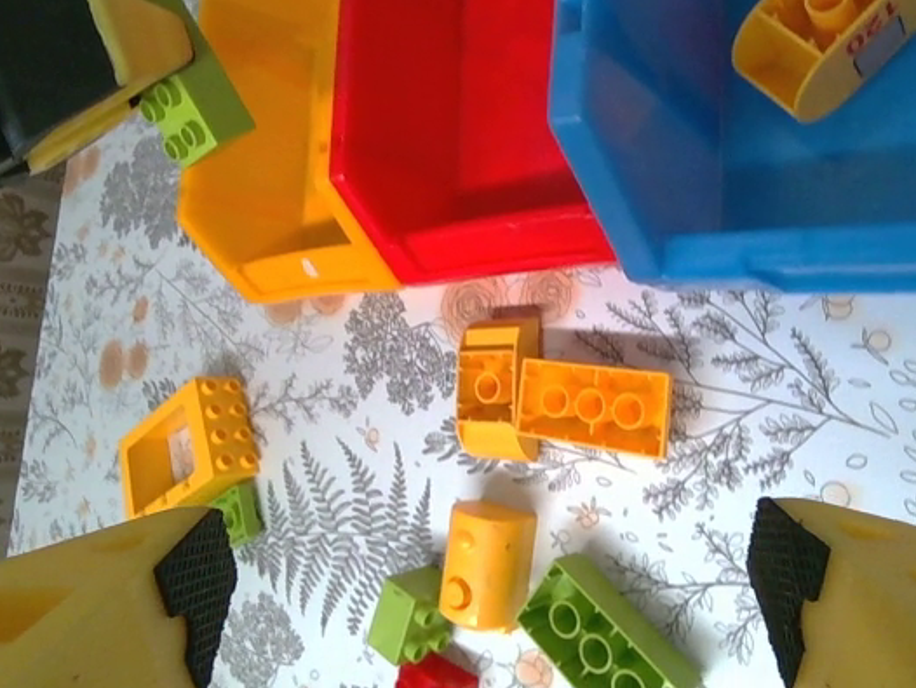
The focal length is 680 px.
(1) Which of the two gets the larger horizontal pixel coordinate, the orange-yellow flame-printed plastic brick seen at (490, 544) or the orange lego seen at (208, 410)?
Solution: the orange-yellow flame-printed plastic brick
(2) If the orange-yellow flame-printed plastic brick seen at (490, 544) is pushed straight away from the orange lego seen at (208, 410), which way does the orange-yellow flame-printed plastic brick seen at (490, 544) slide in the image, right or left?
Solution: right
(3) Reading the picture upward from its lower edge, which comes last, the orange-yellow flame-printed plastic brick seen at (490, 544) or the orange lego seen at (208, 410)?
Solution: the orange lego
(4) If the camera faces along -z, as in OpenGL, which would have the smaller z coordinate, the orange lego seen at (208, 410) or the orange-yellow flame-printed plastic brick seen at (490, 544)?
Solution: the orange lego
